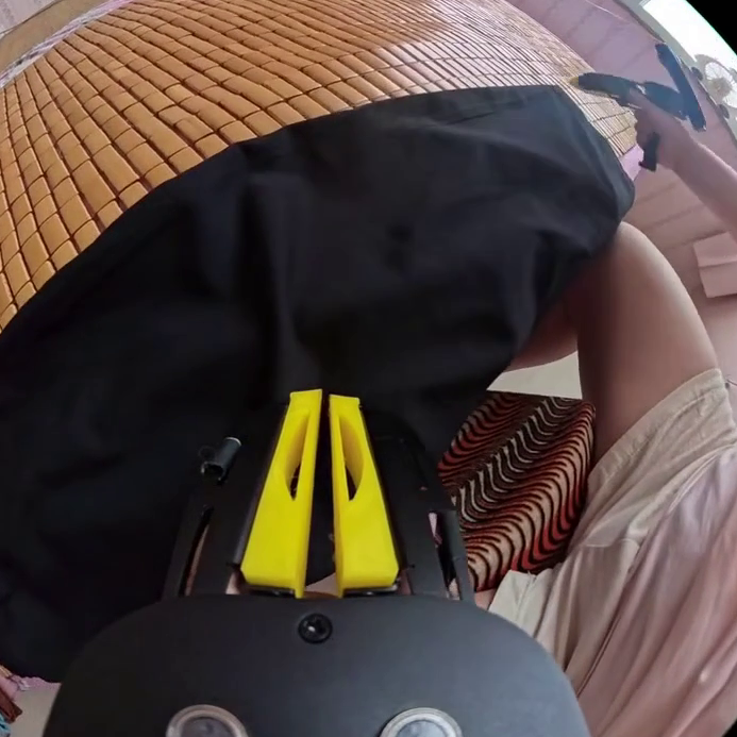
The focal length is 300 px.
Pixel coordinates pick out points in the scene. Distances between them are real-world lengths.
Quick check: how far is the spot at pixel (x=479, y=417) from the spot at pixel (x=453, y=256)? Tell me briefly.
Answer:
~29.8 centimeters
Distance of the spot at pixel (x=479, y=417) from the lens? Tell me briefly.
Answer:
It's 44.5 centimeters away.
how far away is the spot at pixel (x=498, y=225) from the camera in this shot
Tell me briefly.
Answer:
Its depth is about 22.8 centimeters.
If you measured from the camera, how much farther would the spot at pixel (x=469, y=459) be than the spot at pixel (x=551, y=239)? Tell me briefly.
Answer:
By about 12.6 centimeters.
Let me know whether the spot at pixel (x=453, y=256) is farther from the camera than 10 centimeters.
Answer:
Yes
